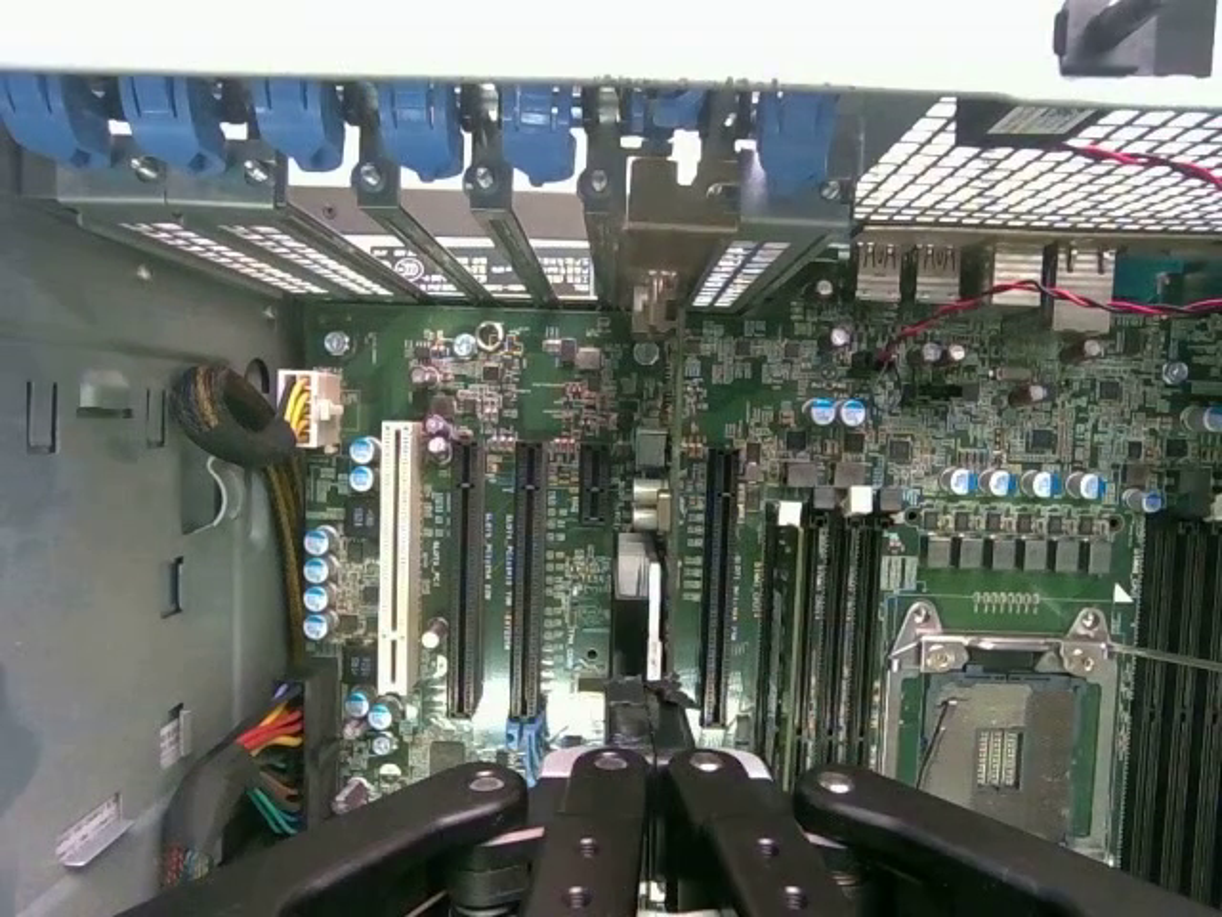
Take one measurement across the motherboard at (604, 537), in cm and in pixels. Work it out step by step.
Actual size ~ 27.4 cm
Edge pixels: (308, 518), (1142, 572)
Size in the image = sqrt((1142 - 308)**2 + (572 - 518)**2) = 836 px
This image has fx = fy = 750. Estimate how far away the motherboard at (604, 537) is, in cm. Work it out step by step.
Depth = focal length * actual size / size in the image = 750 * 27.4 / 836 = 24.6 cm
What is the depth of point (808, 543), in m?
0.241
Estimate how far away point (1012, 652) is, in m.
0.244
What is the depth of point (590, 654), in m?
0.247
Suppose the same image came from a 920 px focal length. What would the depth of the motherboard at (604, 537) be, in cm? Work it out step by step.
Depth = focal length * actual size / size in the image = 920 * 27.4 / 836 = 30.2 cm
